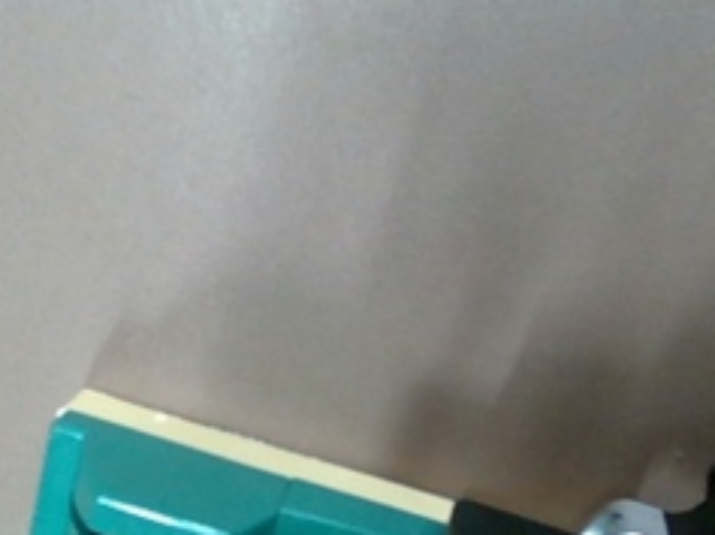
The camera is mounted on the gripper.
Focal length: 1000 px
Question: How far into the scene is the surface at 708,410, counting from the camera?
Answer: 21.2 centimeters

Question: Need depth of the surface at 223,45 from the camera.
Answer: 20.6 centimeters

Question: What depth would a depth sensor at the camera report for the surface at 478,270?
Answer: 21.1 centimeters

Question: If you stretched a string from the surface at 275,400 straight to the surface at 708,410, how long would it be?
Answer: 9.2 centimeters

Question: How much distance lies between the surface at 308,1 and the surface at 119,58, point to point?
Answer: 4.1 centimeters

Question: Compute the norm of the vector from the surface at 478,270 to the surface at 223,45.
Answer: 6.9 centimeters

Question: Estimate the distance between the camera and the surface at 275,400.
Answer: 22.0 centimeters

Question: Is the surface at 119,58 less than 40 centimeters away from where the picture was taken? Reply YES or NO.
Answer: YES

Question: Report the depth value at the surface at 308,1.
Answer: 20.3 centimeters

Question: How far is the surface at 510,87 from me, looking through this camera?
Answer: 20.4 centimeters

